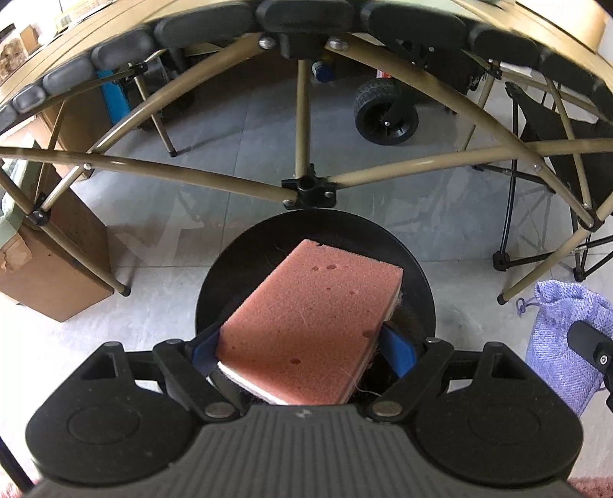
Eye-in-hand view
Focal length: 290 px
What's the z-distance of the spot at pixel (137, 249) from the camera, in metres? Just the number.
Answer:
0.596
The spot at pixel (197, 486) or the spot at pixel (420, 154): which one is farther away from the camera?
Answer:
spot at pixel (420, 154)
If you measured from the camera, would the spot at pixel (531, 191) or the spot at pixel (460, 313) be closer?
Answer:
spot at pixel (460, 313)
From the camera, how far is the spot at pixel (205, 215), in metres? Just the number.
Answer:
0.629
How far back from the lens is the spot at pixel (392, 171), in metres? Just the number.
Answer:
0.232
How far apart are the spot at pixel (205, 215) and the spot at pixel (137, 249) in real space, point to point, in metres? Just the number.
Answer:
0.187
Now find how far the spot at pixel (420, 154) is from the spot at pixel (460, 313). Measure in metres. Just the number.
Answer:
0.436
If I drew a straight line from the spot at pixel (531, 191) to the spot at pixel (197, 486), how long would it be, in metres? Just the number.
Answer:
0.961
